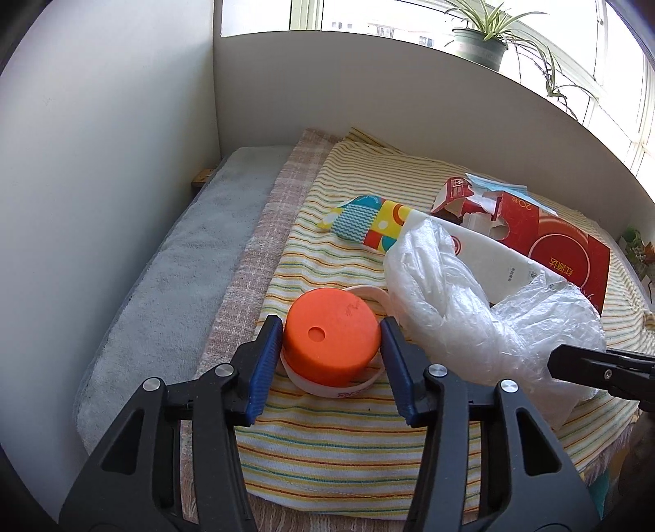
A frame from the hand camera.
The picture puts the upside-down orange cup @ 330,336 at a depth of 10.6cm.
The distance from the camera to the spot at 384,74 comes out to 28.0cm.
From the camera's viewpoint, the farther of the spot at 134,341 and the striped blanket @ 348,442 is the spot at 134,341.
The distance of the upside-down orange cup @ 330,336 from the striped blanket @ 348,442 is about 5.3cm.
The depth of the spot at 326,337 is 10.6cm.
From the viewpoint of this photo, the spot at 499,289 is 13.5cm away.
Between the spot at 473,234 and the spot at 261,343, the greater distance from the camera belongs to the spot at 473,234.
